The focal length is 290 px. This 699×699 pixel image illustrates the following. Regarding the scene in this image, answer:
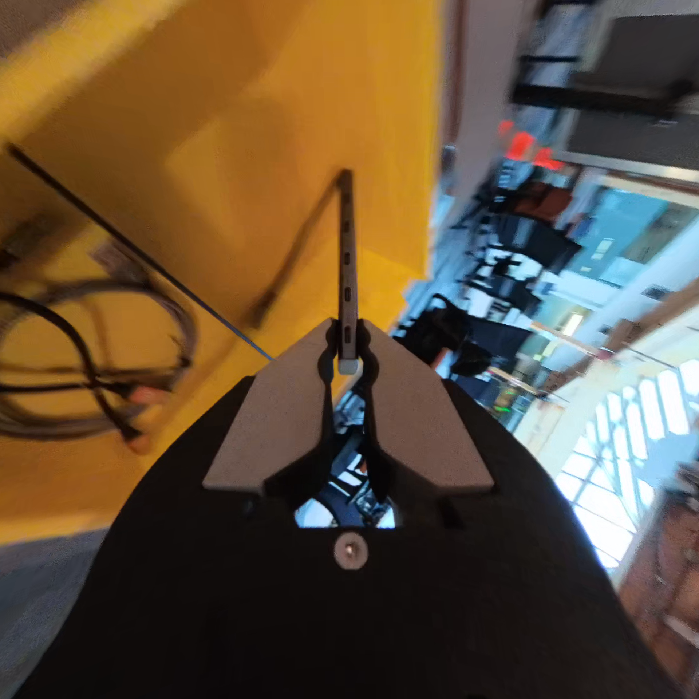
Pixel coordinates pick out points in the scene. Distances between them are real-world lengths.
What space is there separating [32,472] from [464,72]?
52.1cm

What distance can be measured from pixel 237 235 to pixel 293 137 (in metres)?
0.076

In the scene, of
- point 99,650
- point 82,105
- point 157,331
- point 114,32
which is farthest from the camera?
point 157,331

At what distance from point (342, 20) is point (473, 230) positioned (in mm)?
3567

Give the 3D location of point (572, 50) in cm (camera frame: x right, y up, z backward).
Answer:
(209.0, 280.6, -274.9)

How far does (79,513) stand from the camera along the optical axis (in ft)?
0.555

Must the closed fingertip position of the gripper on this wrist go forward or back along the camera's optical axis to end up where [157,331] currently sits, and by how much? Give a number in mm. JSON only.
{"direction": "forward", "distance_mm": 46}

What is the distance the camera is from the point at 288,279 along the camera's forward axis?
0.885 ft

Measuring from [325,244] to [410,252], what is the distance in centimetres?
8.9

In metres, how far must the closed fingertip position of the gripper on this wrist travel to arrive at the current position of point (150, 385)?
0.162

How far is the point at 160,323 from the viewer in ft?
0.646

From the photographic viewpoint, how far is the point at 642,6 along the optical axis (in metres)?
0.409

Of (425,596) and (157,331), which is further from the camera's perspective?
(157,331)

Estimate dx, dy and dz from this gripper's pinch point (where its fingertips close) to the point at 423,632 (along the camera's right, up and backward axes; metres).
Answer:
(0.011, -0.054, 0.111)

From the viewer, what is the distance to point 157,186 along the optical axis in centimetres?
15.8

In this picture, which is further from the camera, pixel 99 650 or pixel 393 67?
pixel 393 67

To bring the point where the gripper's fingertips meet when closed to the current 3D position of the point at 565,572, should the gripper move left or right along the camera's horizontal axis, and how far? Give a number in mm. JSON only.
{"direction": "right", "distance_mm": 38}

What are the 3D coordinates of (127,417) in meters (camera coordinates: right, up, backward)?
(-0.158, -0.048, -0.209)

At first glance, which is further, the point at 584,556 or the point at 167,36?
the point at 167,36

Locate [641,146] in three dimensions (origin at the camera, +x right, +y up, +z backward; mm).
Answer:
(521, 361, -523)

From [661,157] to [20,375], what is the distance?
88.6cm

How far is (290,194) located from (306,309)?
0.092 metres

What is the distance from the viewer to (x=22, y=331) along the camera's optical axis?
0.473ft

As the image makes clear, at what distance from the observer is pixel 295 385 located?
0.091 metres

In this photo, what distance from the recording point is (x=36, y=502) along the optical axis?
157mm

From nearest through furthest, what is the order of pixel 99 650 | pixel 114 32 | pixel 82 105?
pixel 99 650
pixel 114 32
pixel 82 105

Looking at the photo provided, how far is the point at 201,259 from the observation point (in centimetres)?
19.7
